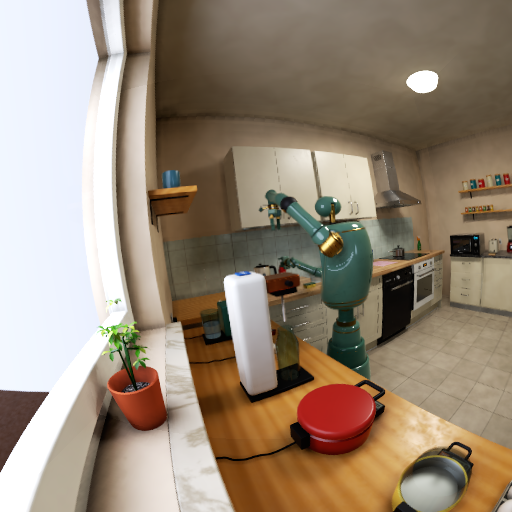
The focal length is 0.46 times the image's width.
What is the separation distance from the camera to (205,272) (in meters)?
2.116

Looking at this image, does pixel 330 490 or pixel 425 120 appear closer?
pixel 330 490

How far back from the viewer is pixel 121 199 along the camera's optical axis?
0.717m

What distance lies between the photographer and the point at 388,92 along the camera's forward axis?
1660mm

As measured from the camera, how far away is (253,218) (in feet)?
6.310

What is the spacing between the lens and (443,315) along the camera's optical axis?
8.311 feet

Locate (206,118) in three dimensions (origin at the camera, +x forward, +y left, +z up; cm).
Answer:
(206.0, 50.4, 140.1)

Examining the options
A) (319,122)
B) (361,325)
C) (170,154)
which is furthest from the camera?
(319,122)

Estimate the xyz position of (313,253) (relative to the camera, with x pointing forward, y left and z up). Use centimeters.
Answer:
(252.7, -63.5, 2.8)

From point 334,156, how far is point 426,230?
2.658 meters

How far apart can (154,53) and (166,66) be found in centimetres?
25.2

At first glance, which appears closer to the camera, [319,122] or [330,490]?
[330,490]

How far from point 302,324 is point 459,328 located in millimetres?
2241

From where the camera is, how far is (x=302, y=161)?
2081 millimetres

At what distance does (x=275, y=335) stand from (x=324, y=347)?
95.5 cm

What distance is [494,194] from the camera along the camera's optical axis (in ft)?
6.967

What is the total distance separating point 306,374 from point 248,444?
366 millimetres

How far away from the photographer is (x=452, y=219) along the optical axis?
296.5cm

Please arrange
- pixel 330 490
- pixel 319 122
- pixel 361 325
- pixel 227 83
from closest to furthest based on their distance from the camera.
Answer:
pixel 330 490 → pixel 227 83 → pixel 361 325 → pixel 319 122

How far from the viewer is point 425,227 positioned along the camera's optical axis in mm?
3441

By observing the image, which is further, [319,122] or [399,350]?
[319,122]

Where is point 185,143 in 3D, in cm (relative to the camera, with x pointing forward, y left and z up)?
(200.3, 68.0, 108.4)

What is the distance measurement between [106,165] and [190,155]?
1.586 m
